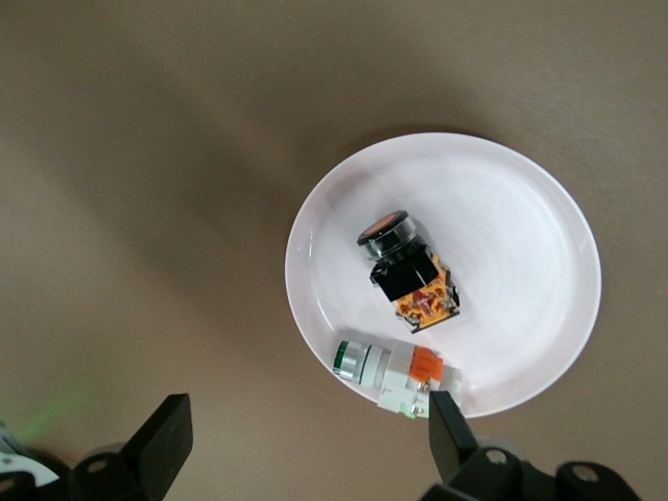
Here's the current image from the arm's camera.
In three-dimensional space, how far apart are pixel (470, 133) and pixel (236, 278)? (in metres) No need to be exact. 0.19 meters
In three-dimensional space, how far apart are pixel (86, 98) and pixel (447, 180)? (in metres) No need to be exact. 0.26 meters
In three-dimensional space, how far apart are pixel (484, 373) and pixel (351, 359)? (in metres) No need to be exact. 0.09 meters
